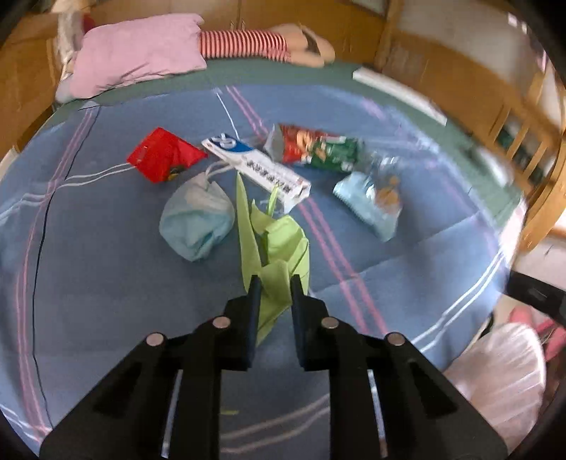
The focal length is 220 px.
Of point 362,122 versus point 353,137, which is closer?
point 353,137

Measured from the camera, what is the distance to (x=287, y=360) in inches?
5.23

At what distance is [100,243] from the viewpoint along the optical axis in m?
0.162

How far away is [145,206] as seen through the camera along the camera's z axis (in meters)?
0.196

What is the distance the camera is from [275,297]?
13.1 centimetres

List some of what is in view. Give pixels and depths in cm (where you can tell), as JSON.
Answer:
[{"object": "soft pink pillow", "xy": [138, 53]}, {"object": "crumpled lime-green paper wrapper", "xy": [274, 243], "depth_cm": 14.4}, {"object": "red-and-white striped plush doll", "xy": [247, 44], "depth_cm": 67.1}]

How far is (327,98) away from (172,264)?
19.78 inches

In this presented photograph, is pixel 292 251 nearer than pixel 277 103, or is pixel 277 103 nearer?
pixel 292 251

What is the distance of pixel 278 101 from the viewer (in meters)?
0.398

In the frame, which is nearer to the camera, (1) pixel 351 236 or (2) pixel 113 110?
(1) pixel 351 236

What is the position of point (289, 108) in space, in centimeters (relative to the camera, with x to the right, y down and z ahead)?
(3.0, -23.3, 38.0)

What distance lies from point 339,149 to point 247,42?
0.816 meters

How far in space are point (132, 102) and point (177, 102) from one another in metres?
0.135

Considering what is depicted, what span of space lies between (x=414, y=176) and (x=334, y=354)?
0.349 m

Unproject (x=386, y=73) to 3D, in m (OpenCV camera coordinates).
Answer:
(0.841, -1.151, 1.157)

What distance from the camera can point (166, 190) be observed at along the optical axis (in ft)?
0.700

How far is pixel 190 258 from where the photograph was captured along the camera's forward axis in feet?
0.523

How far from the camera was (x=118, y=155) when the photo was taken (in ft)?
0.791
